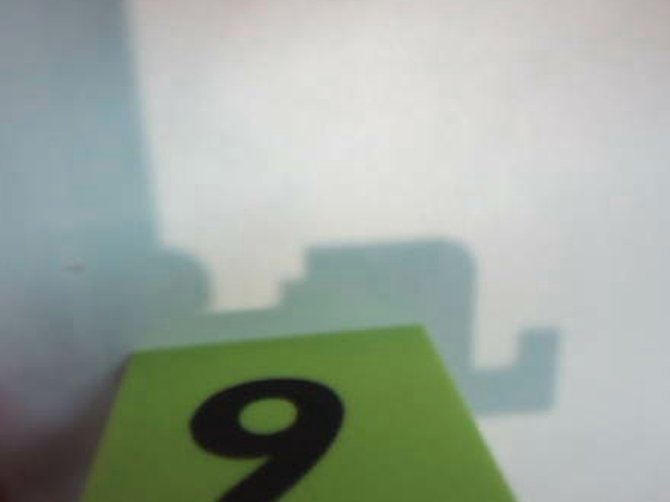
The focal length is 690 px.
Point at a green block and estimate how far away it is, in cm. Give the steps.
Position in the image: (296, 486)
Edges: (89, 480), (501, 480)
Size in pixels = 501 - 89 = 412 px
Actual size ≈ 5.0 cm
Depth = focal length * actual size / size in pixels = 690 * 5.0 / 412 = 8.4 cm
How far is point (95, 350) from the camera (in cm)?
11.6
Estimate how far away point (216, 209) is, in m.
0.110
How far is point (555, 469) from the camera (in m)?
0.140
